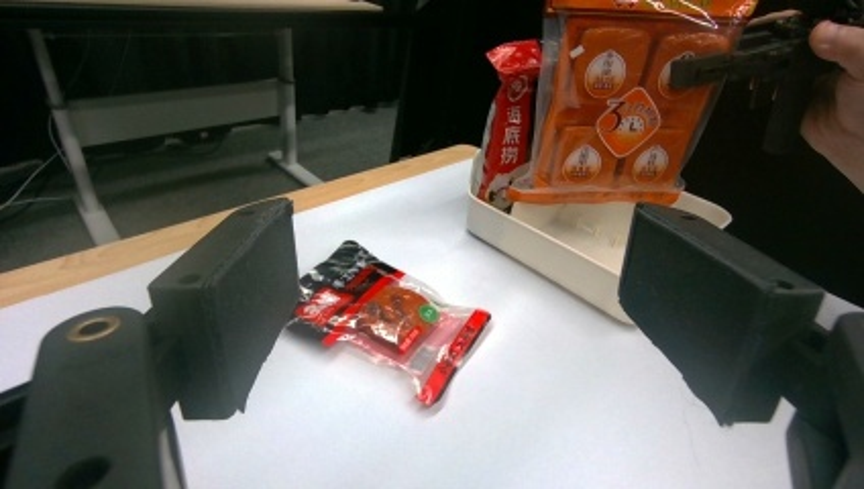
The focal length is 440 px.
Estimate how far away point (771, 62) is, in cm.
33.8
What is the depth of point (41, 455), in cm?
4.6
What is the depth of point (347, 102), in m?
2.601
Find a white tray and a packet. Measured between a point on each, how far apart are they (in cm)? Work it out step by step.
White tray: at (583, 257), depth ≈ 40.0 cm
Packet: at (367, 306), depth ≈ 35.7 cm
Difference across the image ≈ 19.3 cm
Depth difference = 40.0 − 35.7 = 4.3 cm
Straight-line distance = √(difference across the image² + depth difference²) = √(19.3² + 4.3²) = 19.8 cm
